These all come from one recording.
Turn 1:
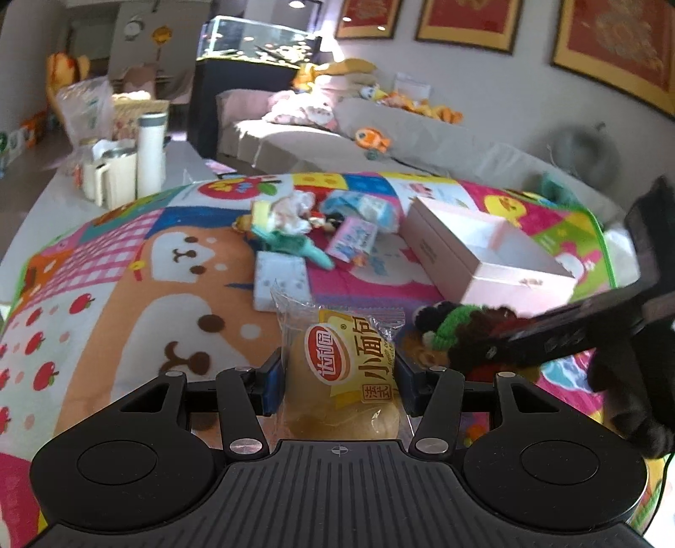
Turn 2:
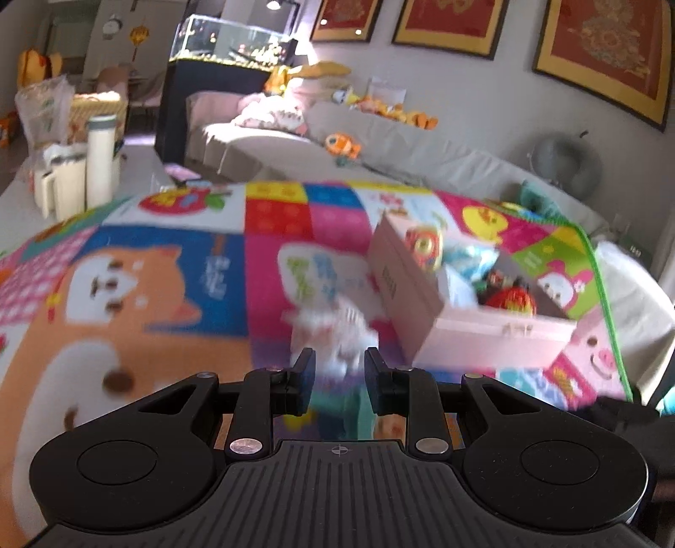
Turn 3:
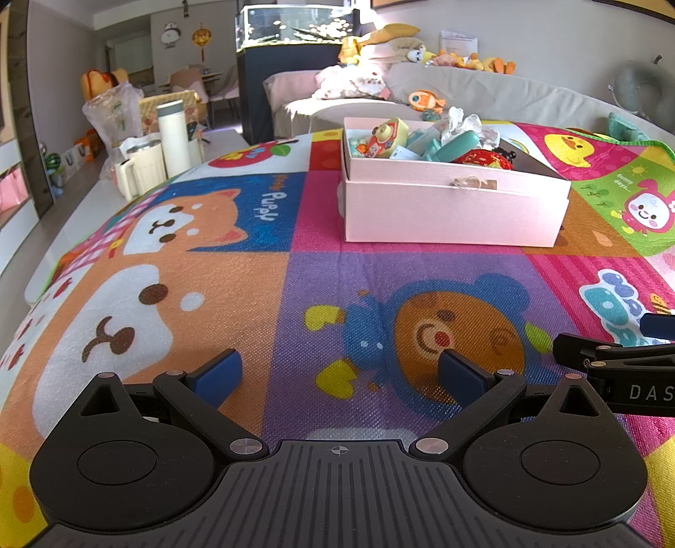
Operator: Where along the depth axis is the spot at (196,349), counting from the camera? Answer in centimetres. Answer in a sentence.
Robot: The range from the camera to the spot at (196,349) is 15.6 cm.
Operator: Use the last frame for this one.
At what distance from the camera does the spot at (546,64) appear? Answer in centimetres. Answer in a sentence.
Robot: Looking through the camera, the spot at (546,64) is about 93.7 cm away.
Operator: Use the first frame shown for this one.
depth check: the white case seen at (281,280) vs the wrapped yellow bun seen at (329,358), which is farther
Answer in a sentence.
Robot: Of the white case seen at (281,280) and the wrapped yellow bun seen at (329,358), the one sitting further away is the white case.
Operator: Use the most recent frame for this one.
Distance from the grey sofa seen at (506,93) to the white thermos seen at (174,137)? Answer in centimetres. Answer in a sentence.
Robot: The grey sofa seen at (506,93) lies at a distance from the white thermos seen at (174,137) of about 125.2 cm.
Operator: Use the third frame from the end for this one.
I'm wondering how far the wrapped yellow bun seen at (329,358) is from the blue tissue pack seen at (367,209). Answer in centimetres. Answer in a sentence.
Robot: The distance of the blue tissue pack seen at (367,209) from the wrapped yellow bun seen at (329,358) is about 33.8 cm.
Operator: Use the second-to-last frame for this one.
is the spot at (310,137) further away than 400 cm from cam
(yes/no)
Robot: No.
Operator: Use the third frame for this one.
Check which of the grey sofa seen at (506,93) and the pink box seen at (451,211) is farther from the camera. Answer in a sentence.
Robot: Between the grey sofa seen at (506,93) and the pink box seen at (451,211), the more distant from the lens is the grey sofa.
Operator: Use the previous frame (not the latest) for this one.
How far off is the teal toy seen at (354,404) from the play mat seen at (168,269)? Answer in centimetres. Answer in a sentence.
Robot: The teal toy seen at (354,404) lies at a distance from the play mat seen at (168,269) of about 20.7 cm.
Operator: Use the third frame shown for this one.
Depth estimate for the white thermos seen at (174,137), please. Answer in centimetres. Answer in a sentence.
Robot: The white thermos seen at (174,137) has a depth from the camera of 58.3 cm.
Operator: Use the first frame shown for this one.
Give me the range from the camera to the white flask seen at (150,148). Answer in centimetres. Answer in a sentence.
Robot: The picture puts the white flask seen at (150,148) at a depth of 56.8 cm.
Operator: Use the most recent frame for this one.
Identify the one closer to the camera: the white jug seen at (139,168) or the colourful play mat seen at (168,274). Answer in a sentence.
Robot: Comparing how far the white jug seen at (139,168) and the colourful play mat seen at (168,274) are from the camera, the nearer is the colourful play mat.
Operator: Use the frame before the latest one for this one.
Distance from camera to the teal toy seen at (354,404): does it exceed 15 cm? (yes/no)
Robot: Yes.
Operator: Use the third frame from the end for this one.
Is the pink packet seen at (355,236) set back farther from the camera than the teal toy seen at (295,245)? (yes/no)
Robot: Yes.
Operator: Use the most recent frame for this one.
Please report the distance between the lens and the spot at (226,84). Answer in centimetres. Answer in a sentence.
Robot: From the lens, the spot at (226,84) is about 350.6 cm away.
